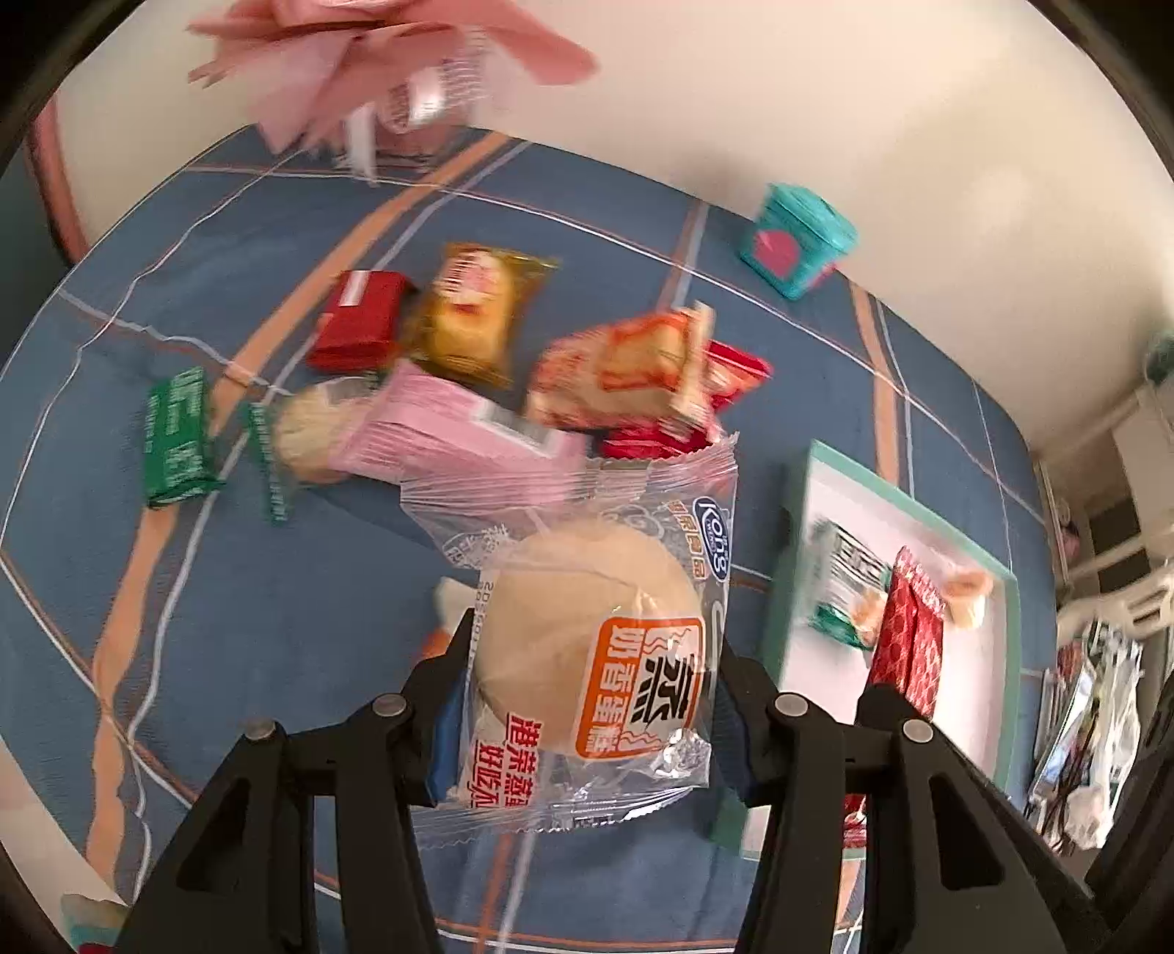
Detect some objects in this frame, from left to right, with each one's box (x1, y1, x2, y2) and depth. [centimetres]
- green snack packet: [244, 402, 294, 525]; 18.0 cm
- red snack packet: [306, 270, 413, 374]; 20.0 cm
- pink snack packet: [329, 359, 589, 484]; 16.9 cm
- clear plastic bag: [401, 438, 737, 845]; 7.6 cm
- yellow snack packet: [407, 243, 557, 387]; 20.1 cm
- round packaged cookie: [475, 518, 704, 758]; 7.6 cm
- orange snack bag: [526, 303, 714, 429]; 17.8 cm
- red snack packet: [600, 341, 773, 459]; 21.5 cm
- teal plastic container: [740, 184, 858, 300]; 29.5 cm
- green snack packet: [808, 521, 892, 649]; 20.9 cm
- red snack packet: [844, 547, 945, 848]; 13.4 cm

